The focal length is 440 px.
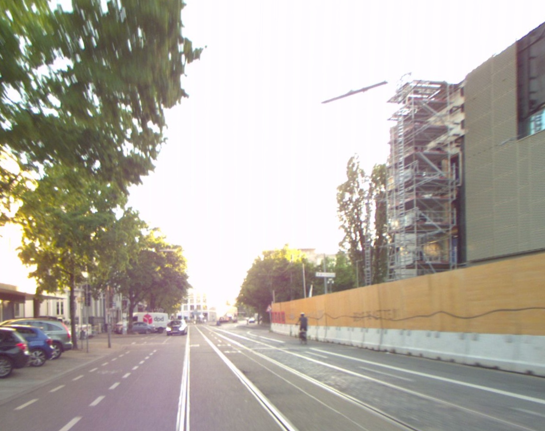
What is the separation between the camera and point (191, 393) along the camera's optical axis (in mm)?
8908

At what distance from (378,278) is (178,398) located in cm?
5797

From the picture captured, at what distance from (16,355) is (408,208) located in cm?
3535

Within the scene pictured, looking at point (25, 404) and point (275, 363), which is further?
point (275, 363)

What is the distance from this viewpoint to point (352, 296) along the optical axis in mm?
24241

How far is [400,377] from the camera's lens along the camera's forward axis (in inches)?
473

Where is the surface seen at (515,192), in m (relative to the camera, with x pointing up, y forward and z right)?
(0.95, 33.83, 15.32)

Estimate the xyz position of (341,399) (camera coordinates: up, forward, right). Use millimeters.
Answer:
(-3666, 8653, 1366)

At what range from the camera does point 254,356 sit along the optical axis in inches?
702

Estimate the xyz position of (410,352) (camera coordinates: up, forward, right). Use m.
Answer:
(-5.38, 17.63, 5.19)

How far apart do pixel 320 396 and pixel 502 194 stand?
98.3ft

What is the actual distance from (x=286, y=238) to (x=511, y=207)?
4477 cm

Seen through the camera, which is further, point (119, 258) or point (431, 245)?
point (431, 245)

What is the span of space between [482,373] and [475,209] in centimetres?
2511

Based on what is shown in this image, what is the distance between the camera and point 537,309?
12185 mm

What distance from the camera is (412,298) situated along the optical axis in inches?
709

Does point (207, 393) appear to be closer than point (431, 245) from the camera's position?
Yes

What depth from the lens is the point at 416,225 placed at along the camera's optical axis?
123ft

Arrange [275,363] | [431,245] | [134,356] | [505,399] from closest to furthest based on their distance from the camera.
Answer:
[505,399], [275,363], [134,356], [431,245]

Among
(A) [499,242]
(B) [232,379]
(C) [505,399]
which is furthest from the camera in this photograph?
(A) [499,242]

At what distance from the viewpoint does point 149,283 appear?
39.1 m

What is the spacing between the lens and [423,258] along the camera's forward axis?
41976 mm

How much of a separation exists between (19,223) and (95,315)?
111ft
